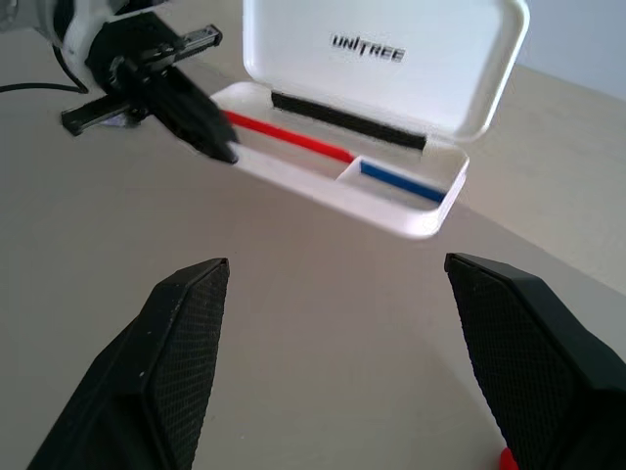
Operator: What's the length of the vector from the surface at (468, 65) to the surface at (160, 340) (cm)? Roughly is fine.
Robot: 30
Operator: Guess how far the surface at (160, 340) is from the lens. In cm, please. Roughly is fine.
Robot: 6
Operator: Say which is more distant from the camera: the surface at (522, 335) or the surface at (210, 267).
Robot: surface at (210, 267)
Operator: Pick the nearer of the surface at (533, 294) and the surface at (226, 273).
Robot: surface at (533, 294)
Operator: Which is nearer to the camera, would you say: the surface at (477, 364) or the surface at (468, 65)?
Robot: surface at (477, 364)
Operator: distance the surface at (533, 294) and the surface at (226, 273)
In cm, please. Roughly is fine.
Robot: 7
